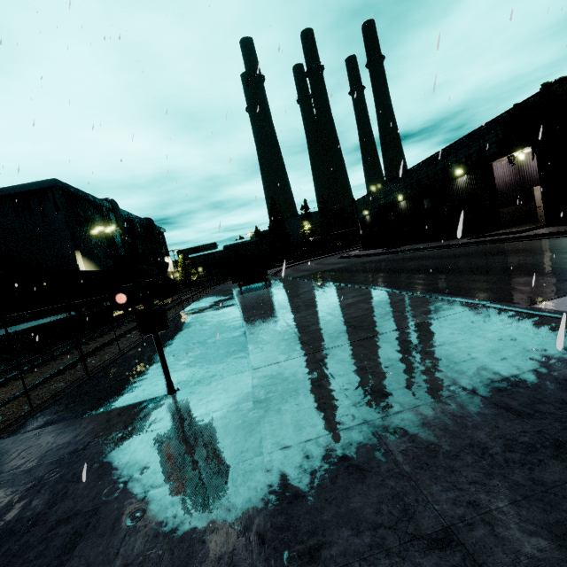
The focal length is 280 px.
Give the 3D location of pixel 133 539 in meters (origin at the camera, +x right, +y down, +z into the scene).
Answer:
(-1.23, 2.09, 2.32)

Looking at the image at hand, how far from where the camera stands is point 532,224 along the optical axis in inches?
773

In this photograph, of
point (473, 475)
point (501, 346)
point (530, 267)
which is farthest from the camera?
point (530, 267)

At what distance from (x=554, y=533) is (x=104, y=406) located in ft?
22.7

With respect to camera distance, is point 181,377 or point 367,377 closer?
point 367,377

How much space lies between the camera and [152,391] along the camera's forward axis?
634cm

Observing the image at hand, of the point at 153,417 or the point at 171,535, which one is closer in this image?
the point at 171,535

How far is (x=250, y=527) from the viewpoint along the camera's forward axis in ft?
7.16

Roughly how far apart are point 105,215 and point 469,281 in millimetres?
45925

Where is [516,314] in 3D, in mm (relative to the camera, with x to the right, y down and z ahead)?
(4220, 555, 5145)

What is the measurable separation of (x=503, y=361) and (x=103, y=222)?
48.0 metres

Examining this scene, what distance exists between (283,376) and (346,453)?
218 centimetres

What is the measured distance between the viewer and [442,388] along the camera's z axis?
3.40 metres

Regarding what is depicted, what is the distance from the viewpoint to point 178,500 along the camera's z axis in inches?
103

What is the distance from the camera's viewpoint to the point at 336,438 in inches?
117

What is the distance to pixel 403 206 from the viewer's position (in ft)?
106

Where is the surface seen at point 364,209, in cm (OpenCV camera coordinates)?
(1205, -1099, 4212)

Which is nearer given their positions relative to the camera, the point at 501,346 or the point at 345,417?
the point at 345,417

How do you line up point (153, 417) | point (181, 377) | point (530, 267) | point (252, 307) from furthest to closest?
point (252, 307)
point (530, 267)
point (181, 377)
point (153, 417)

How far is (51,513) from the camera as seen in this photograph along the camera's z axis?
2.84m

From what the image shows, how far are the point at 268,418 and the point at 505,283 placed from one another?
329 inches

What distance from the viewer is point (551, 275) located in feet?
26.1

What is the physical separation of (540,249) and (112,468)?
53.9 feet
